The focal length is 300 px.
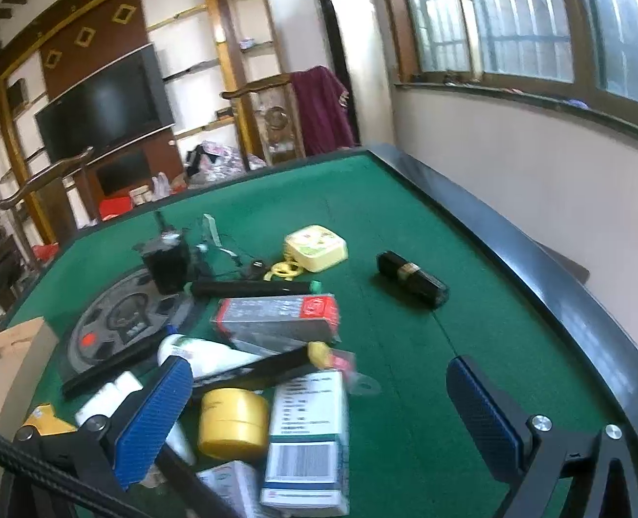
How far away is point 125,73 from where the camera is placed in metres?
1.457

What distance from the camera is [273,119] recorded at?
1137 millimetres

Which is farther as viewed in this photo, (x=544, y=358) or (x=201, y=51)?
(x=201, y=51)

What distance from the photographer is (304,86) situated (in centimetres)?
102.3

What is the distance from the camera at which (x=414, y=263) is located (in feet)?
0.892

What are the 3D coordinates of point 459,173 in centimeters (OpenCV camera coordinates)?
(68.4, -42.8, 132.6)

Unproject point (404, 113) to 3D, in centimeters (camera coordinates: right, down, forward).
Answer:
(51.5, -88.8, 164.0)

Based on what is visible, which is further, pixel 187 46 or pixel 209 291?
pixel 187 46

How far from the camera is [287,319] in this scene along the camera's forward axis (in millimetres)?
206

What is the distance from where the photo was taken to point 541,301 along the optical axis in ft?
0.621

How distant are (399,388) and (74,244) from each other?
0.813m

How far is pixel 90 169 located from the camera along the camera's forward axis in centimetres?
180.3

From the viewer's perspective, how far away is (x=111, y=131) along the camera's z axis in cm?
165.8

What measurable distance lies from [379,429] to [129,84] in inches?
90.69

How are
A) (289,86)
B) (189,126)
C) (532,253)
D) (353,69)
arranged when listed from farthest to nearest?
1. (189,126)
2. (353,69)
3. (289,86)
4. (532,253)

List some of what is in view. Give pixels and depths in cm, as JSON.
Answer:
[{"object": "white bottle", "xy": [202, 354], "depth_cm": 18.5}, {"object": "yellow jar", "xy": [233, 424], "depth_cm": 13.6}, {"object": "yellow case", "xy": [316, 249], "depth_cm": 29.0}, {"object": "grey round disc", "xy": [128, 315], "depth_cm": 28.5}, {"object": "black lipstick", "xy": [412, 280], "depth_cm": 23.7}, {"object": "black motor", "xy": [165, 261], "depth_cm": 28.6}]

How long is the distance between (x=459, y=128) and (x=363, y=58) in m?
0.717

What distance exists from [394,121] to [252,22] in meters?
1.182
